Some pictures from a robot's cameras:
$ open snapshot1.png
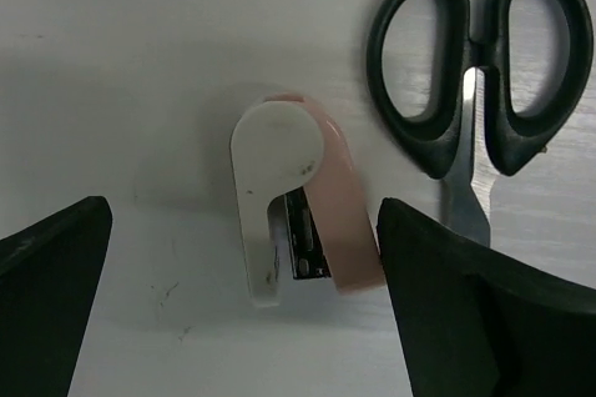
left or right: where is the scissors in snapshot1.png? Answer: right
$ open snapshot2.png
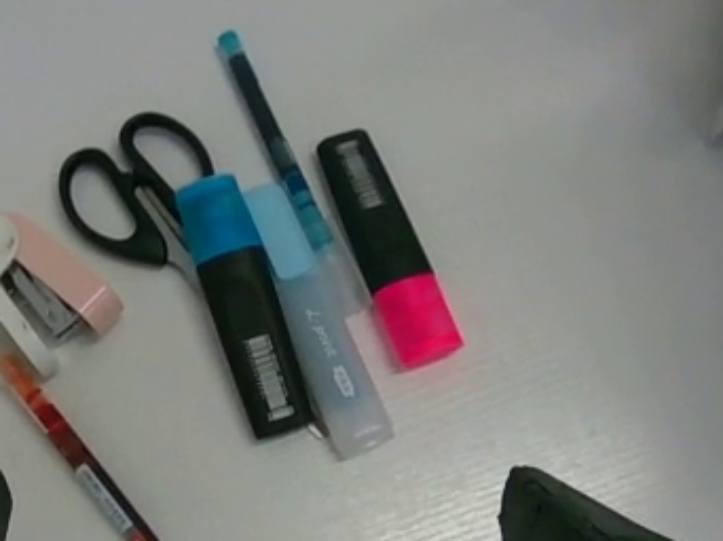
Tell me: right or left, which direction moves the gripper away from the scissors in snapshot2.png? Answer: right
